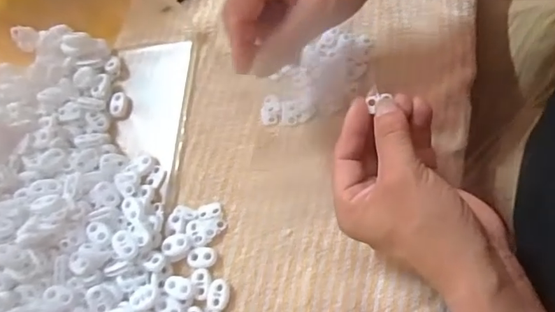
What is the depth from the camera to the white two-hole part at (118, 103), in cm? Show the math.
Edges: (119, 91), (119, 119)
Actual size across the view ≈ 2.4 cm
Size in pixels = 119 − 91 = 28 px
Focal length ≈ 480 px
Depth = focal length × actual size ÷ size in pixels = 480 × 2.4 ÷ 28 = 41.1 cm
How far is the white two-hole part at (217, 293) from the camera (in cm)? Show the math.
Edges: (217, 278), (217, 311)
Actual size across the view ≈ 2.4 cm
Size in pixels = 311 − 278 = 33 px
Depth = focal length × actual size ÷ size in pixels = 480 × 2.4 ÷ 33 = 34.9 cm
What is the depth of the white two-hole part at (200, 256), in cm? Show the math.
Edges: (186, 257), (217, 257)
Actual size across the view ≈ 2.3 cm
Size in pixels = 217 − 186 = 31 px
Depth = focal length × actual size ÷ size in pixels = 480 × 2.3 ÷ 31 = 35.6 cm
